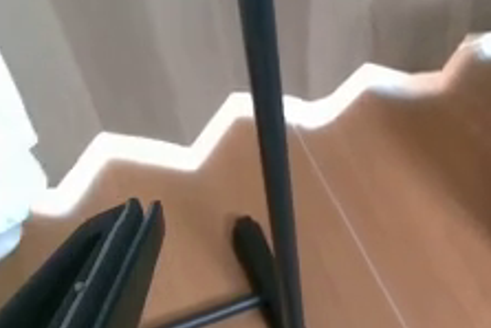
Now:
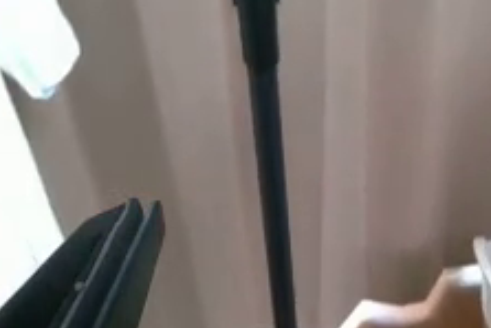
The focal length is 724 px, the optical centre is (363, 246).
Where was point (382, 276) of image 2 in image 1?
[389, 38]
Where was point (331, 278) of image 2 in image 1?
[323, 36]
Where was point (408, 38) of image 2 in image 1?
out of view
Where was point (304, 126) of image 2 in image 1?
out of view
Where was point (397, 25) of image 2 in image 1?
out of view
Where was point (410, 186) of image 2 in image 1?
out of view
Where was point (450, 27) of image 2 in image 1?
out of view
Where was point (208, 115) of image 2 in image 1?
out of view
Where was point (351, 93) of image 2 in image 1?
out of view
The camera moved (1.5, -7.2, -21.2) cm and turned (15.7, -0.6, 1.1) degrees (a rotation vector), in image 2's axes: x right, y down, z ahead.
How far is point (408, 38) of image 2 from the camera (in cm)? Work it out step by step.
In image 1: out of view, so can't triangulate
Estimated depth ≈ 101.4 cm
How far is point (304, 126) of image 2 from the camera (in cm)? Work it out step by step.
In image 1: out of view, so can't triangulate
Estimated depth ≈ 101.8 cm
